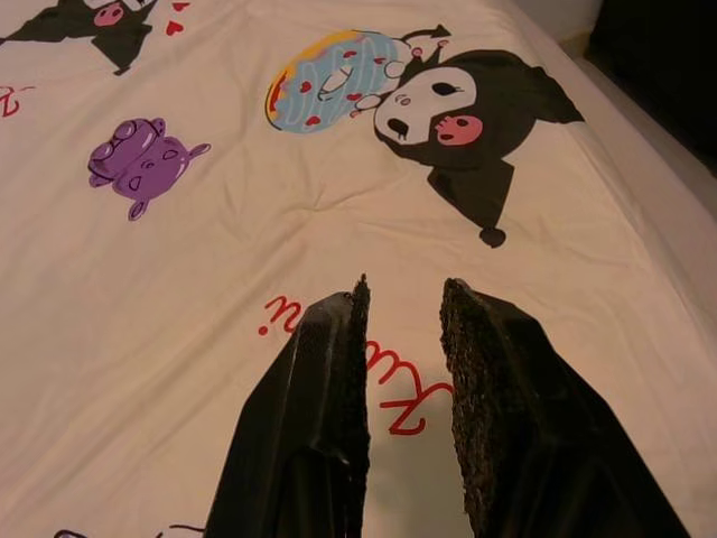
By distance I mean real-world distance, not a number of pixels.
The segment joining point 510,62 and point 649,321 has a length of 21.9 centimetres.
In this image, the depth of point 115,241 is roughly 33.7 centimetres.
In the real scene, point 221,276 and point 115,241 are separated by 9.5 centimetres, point to point.
